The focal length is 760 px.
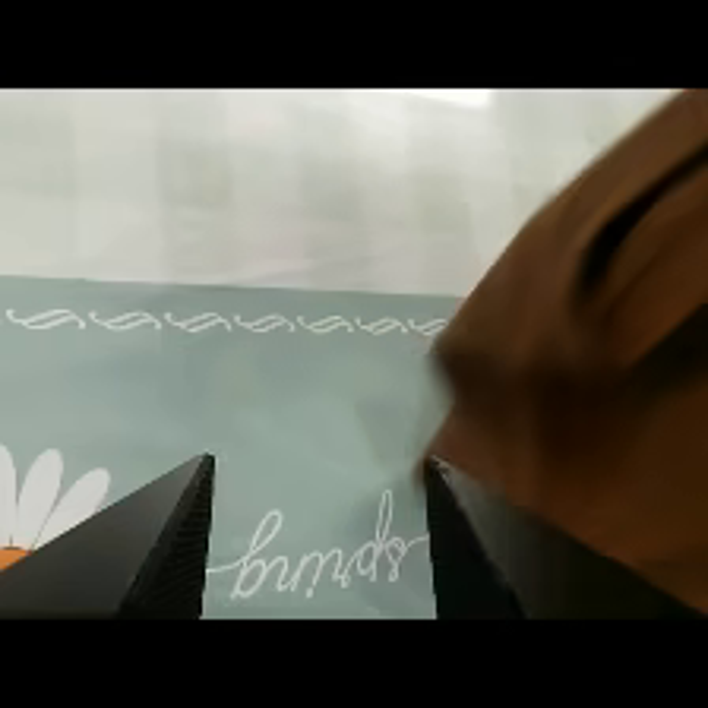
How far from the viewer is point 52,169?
0.34 m

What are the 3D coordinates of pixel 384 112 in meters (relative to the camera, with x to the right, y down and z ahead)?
(0.031, -0.148, 0.442)

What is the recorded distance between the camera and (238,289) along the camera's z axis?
1.219 ft

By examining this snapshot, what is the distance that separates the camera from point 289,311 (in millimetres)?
382

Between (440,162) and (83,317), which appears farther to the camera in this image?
(440,162)

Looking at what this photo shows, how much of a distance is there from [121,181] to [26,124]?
47 millimetres

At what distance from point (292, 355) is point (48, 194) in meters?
0.13

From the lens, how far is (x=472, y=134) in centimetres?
47.3

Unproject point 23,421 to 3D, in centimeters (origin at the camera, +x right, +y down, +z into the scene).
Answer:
(-12.5, 2.3, 31.0)

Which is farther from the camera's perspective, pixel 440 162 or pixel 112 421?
pixel 440 162

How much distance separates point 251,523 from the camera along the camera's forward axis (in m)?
0.35

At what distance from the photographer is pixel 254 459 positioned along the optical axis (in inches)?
13.97

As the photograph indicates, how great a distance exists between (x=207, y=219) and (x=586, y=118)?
12.01 inches

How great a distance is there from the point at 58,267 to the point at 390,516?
19.7cm

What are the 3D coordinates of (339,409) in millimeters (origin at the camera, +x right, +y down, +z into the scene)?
(5, 22, 383)

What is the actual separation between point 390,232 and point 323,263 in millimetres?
50

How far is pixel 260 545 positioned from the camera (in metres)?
0.35

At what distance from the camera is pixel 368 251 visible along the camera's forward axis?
0.41 metres

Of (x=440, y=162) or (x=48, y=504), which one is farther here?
(x=440, y=162)

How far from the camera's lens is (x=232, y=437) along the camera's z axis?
0.35 metres

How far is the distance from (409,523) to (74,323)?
0.19m
